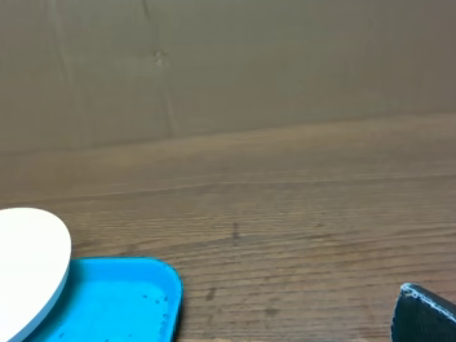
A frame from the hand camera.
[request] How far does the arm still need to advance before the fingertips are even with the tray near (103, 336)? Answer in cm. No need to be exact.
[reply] 16 cm
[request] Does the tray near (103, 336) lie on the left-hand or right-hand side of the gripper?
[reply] left
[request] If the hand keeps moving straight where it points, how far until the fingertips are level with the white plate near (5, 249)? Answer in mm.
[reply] 267 mm
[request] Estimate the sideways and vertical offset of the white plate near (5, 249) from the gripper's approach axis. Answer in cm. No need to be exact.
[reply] 19 cm to the left, 19 cm down
